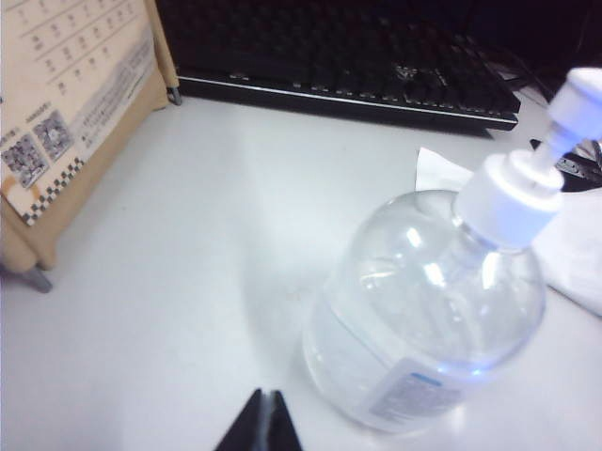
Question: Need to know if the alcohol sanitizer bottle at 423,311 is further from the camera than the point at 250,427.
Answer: Yes

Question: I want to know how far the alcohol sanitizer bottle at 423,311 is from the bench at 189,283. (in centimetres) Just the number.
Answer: 13.2

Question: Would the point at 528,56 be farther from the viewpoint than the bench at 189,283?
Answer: Yes

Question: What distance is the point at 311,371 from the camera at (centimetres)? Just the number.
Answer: 21.2

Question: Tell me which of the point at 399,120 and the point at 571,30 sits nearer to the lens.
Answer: point at 399,120

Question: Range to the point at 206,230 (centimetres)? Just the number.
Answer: 25.8

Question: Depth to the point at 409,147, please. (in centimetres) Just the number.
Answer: 40.1

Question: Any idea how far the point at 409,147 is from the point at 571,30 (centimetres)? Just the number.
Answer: 40.1

